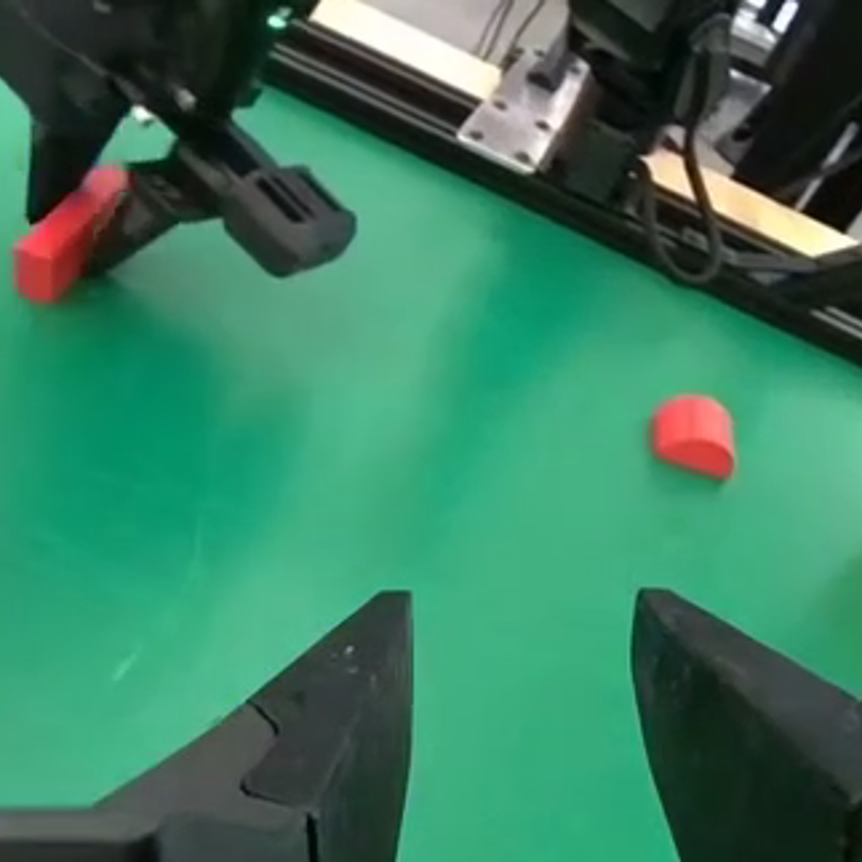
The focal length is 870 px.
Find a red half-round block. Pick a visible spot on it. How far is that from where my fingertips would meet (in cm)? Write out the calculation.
Where the fingertips would meet: pixel (522, 640), depth ≈ 11.0 cm
Red half-round block: pixel (692, 417), depth ≈ 40.3 cm
Ahead = object depth - fingertip depth = 40.3 - 11.0 = 29.3 cm
Right of the fingertips ≈ 10.6 cm
Down from the fingertips ≈ -5.2 cm
Straight-line distance = √(ahead² + right² + down²) = √(29.3² + 10.6² + (-5.2)²) = 31.6 cm
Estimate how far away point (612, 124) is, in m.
0.49
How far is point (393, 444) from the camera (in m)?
0.36
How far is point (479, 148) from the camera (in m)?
0.51
